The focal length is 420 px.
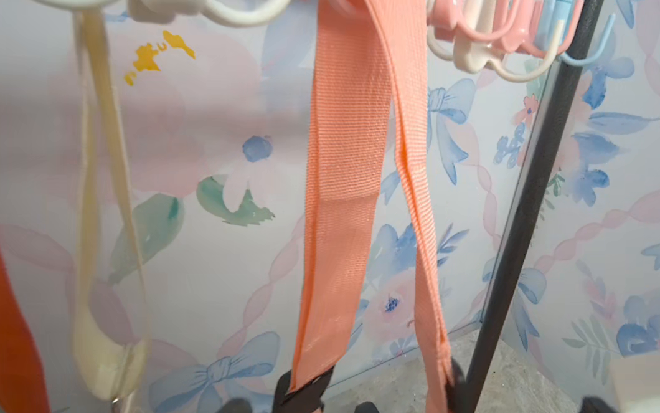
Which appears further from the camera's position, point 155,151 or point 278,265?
point 278,265

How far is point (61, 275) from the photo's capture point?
41.1 centimetres

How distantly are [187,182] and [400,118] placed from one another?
1.047ft

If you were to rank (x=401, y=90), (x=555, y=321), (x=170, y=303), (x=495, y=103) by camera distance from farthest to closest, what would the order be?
(x=555, y=321) > (x=495, y=103) > (x=170, y=303) > (x=401, y=90)

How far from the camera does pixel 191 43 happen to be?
381mm

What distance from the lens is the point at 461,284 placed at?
730 millimetres

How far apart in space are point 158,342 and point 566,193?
61.4cm

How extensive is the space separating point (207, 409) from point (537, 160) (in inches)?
18.27

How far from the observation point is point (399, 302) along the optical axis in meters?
0.661

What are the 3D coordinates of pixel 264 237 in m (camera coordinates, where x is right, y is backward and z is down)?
(-0.067, -0.496, 0.031)

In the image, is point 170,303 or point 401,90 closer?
point 401,90

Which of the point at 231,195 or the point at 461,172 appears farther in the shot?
the point at 461,172

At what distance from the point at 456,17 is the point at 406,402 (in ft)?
1.779

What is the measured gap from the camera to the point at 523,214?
0.311 m

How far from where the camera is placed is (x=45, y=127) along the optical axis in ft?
1.182

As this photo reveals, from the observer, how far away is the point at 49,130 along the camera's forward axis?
1.190 feet

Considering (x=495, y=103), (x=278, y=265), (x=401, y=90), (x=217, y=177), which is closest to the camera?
(x=401, y=90)

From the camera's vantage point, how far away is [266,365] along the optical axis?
57.2 centimetres

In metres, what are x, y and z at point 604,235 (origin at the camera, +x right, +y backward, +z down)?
(0.439, -0.599, 0.046)

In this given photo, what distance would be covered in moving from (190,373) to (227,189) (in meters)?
0.206

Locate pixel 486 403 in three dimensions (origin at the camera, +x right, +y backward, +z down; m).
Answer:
(0.236, -0.608, 0.276)

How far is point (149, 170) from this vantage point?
1.341 ft

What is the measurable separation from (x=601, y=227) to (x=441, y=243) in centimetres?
26.1
